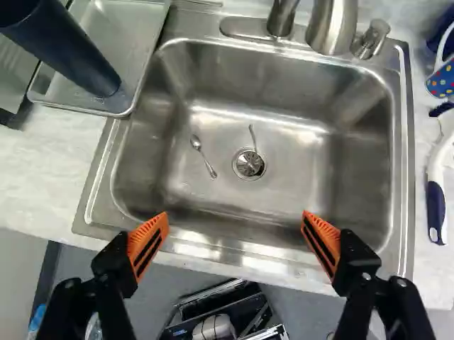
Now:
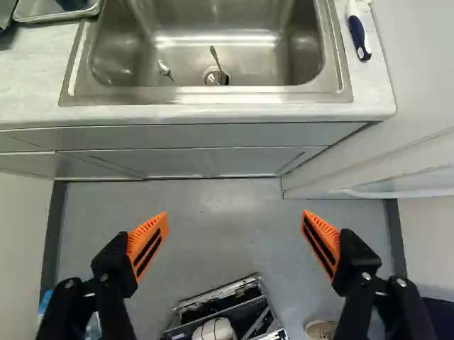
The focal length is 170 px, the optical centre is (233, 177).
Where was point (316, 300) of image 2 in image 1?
out of view
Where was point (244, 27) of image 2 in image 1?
[288, 115]
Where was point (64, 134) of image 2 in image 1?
hidden
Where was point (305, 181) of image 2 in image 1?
hidden
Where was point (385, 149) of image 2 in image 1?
hidden
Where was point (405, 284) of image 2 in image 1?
on the gripper
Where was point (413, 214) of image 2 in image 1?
hidden
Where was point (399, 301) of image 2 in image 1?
on the gripper
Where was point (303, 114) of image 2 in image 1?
hidden
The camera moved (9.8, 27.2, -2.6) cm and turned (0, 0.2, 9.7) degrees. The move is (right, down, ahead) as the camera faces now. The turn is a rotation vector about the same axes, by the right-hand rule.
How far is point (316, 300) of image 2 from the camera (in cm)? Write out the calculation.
Match in image 1: out of view, so can't triangulate
Depth ~ 102.0 cm
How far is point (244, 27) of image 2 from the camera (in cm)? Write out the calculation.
Match in image 1: (288, 115)
Lens distortion: small
With the camera's turn undone = (288, 115) rotated by (0, -0.2, -9.7) degrees = (276, 107)
Parallax in y = 107 - 27 = 80 px
Pixels from centre = 107 - 177 = -70 px
Depth = (focal length * move down - pixels from centre * move ahead) / parallax = (170 * 27.2 - (-70) * (-2.6)) / 80 = (4624 - 182) / 80 = 4442 / 80 = 55.5 cm
